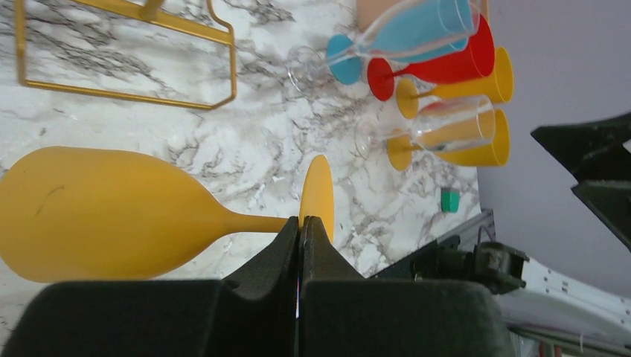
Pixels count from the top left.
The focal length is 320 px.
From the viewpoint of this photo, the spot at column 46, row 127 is 24.3 centimetres away.
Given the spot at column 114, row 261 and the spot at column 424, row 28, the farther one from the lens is the spot at column 424, row 28.
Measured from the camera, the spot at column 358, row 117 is 49.9 centimetres away.
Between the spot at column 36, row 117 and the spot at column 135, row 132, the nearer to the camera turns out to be the spot at column 36, row 117.
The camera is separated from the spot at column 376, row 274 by 51.7 centimetres.
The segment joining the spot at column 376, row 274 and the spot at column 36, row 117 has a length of 45.7 centimetres.
